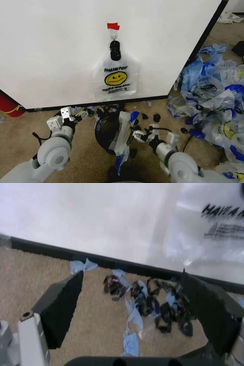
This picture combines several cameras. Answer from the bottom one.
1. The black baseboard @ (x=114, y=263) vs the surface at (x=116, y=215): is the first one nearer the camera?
no
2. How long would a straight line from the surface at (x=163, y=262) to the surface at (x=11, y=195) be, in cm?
51.2 cm
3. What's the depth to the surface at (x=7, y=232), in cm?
44.0 cm
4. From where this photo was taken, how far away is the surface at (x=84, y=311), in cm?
43.8 cm
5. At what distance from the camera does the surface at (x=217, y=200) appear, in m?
0.239 m
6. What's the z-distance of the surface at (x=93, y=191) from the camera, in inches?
12.5 in
